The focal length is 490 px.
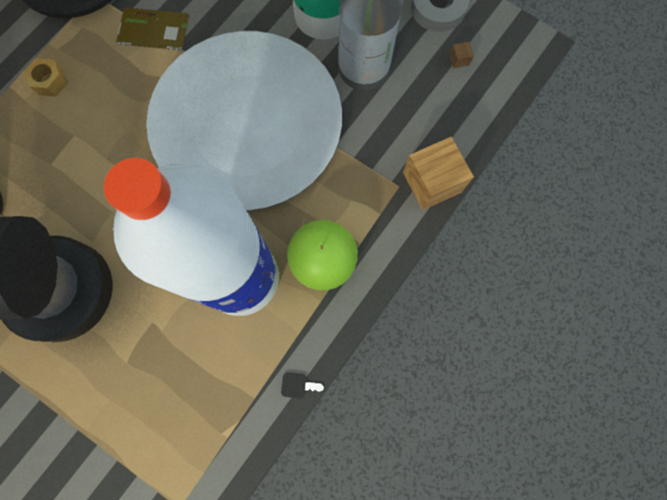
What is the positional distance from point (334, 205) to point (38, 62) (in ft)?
1.320

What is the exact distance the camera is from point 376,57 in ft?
1.786

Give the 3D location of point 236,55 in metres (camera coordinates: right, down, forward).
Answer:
(-0.121, -0.242, 0.605)

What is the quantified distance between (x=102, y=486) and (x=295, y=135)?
0.440m

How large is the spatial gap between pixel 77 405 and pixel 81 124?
332 millimetres

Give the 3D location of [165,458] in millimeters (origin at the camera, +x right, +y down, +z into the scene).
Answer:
(-177, 220, 519)

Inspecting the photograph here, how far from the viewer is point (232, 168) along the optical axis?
58.3 cm

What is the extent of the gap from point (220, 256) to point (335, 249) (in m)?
0.193

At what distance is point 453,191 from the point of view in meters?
0.555

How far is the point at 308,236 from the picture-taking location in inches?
19.77

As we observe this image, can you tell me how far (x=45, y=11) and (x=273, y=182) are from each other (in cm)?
37.4

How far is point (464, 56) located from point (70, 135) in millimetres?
492

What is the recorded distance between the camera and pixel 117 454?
0.520m

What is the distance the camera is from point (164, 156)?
0.569 m

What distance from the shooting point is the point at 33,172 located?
58.6 centimetres

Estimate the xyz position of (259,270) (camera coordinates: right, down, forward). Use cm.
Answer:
(-6.4, 1.8, 42.6)

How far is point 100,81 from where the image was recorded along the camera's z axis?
61.1 cm

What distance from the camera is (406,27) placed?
629 millimetres
